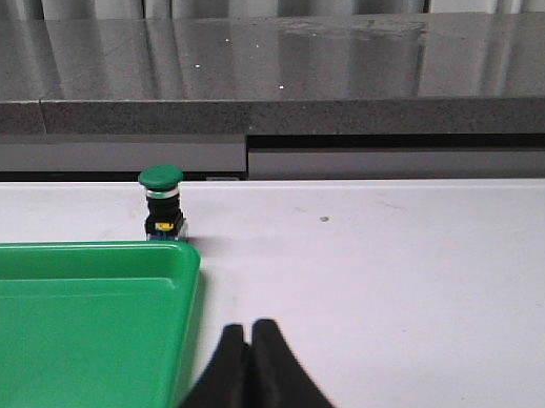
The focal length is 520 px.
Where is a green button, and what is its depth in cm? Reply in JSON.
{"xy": [159, 177], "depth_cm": 43.7}
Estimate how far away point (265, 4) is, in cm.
112.1
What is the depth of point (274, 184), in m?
0.59
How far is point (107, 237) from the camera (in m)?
0.50
